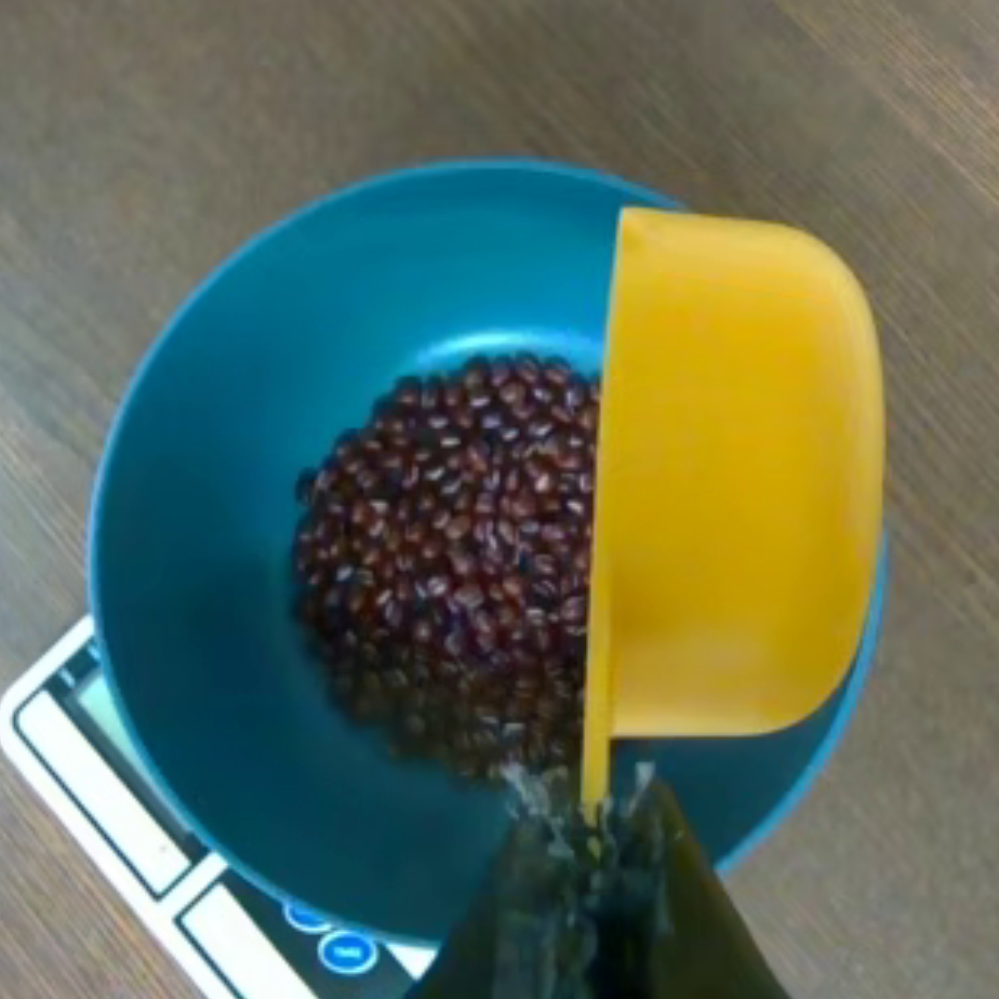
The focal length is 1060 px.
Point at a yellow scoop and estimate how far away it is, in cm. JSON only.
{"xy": [741, 371], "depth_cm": 10.8}
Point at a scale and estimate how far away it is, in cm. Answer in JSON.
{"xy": [287, 971], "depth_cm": 28.4}
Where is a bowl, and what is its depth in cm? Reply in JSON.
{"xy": [439, 264], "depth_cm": 26.6}
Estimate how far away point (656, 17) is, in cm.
36.1
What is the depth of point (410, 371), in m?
0.292
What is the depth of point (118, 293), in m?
0.337
